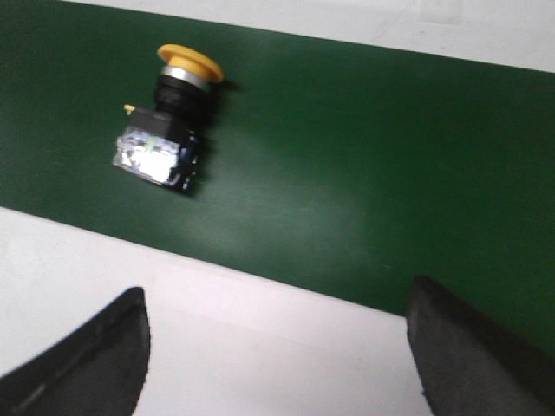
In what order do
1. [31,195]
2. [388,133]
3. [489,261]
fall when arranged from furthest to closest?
[31,195] → [388,133] → [489,261]

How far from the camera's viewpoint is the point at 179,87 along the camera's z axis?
23.2 cm

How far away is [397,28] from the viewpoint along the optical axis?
26.8 centimetres

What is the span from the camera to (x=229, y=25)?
26.7cm

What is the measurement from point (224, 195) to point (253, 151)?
1.22 inches

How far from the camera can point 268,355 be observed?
0.275 metres

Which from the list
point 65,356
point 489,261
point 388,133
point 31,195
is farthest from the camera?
point 31,195

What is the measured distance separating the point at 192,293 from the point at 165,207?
0.063m

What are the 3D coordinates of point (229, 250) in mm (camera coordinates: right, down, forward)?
(-29, 29, 240)

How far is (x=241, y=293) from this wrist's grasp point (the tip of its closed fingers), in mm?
155

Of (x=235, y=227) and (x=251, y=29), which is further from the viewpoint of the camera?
(x=251, y=29)

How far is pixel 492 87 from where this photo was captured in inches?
9.28

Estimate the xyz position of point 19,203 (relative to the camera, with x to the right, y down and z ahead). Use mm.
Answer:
(-160, 3, 263)

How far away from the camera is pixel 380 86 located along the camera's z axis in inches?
9.63

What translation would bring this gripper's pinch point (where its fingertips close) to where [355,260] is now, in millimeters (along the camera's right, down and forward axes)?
(39, 1, 112)

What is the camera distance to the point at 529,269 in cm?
21.6

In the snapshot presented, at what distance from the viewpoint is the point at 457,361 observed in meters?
0.090

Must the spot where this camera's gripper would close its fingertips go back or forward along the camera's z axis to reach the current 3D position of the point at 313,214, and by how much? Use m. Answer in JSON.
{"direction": "forward", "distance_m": 0.119}

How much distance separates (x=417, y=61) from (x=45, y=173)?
0.232 meters

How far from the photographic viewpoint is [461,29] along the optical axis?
26.1cm

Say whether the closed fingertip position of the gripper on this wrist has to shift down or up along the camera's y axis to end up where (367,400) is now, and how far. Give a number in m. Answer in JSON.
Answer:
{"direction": "down", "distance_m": 0.089}

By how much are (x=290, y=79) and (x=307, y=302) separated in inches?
5.32

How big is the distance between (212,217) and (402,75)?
0.136m

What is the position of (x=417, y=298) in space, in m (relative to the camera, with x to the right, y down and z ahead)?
(0.035, 0.025, 0.109)

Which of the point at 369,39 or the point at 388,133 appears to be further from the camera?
the point at 369,39

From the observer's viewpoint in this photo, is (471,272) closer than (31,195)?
Yes

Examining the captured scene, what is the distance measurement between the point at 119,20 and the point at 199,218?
0.144 m
